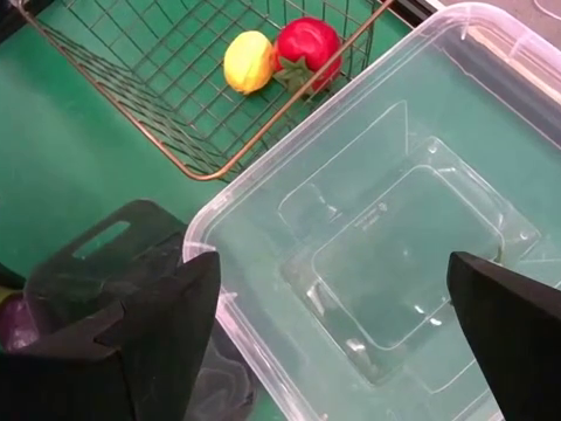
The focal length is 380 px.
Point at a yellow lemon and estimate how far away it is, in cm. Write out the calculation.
Pixel: (248, 64)
Opposite edges: (246, 32), (249, 93)
Span in pixels = √((249 − 246)² + (93 − 32)²) = 61 px
True span ≈ 6.1 cm
Depth = focal length × true span / span in pixels = 380 × 6.1 / 61 = 38.0 cm
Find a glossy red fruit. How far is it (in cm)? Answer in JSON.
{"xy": [307, 41], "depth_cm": 35.2}
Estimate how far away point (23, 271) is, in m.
0.416
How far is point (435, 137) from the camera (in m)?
0.379
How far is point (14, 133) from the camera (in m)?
0.471
